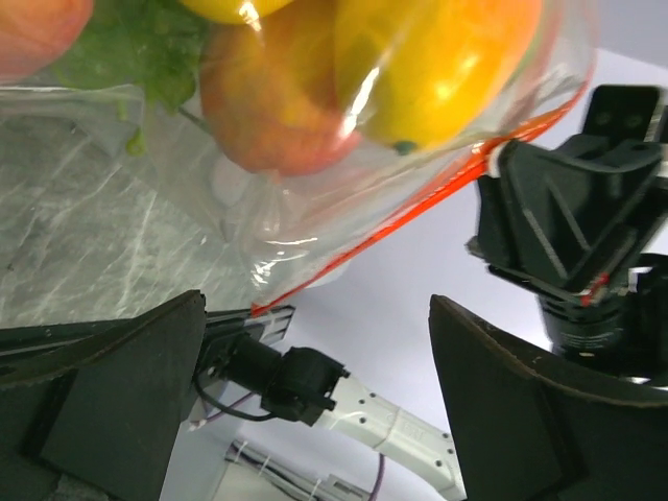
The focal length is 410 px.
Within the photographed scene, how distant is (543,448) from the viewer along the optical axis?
0.068 meters

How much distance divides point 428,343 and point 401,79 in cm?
74.8

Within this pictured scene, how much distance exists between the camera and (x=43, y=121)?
18.1cm

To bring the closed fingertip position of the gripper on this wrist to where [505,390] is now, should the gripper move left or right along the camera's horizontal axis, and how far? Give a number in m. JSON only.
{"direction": "right", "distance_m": 0.041}

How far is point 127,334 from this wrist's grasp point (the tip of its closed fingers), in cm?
6.7

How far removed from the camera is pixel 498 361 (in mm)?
87

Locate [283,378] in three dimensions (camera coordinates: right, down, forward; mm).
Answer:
(-60, 152, 496)

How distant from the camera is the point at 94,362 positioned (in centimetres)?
8.1

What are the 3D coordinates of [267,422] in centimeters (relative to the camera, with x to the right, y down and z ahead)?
(-13.3, 34.5, 83.2)

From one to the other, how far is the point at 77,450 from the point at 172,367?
43 millimetres

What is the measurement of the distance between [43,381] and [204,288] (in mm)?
347

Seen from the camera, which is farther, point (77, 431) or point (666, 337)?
point (666, 337)

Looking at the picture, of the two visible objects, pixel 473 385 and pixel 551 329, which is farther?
pixel 551 329

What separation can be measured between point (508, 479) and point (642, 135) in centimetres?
25.7

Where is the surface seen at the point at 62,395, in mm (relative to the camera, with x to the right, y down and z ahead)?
(-48, 25, 71)

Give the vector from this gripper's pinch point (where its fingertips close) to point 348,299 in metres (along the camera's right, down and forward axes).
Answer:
(0.037, 0.075, 0.679)

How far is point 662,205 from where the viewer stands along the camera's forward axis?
0.714 ft

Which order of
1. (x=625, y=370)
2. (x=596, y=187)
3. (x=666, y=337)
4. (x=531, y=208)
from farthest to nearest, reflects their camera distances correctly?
(x=625, y=370), (x=666, y=337), (x=596, y=187), (x=531, y=208)

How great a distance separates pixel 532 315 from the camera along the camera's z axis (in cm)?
77.3

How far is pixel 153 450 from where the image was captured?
10.9cm

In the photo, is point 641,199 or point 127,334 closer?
point 127,334

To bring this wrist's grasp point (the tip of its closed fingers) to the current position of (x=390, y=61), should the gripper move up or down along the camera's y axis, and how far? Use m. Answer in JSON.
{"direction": "up", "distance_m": 0.066}

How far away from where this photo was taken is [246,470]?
821mm

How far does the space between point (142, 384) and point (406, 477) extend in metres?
0.794

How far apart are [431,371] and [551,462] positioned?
0.771 meters

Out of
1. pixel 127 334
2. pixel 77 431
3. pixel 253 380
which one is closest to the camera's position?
pixel 77 431

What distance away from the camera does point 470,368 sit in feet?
0.339
